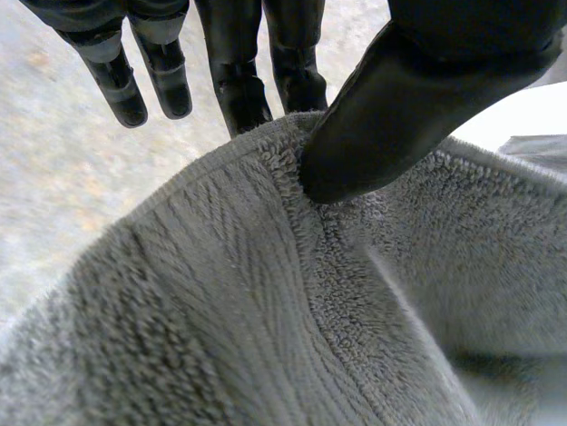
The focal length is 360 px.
Report the depth value at pixel (3, 105). (in cm)
=> roughly 54.1 cm
Report the depth value at pixel (7, 170). (in cm)
=> roughly 55.1 cm
Report the depth value at pixel (72, 66). (in cm)
=> roughly 57.4 cm
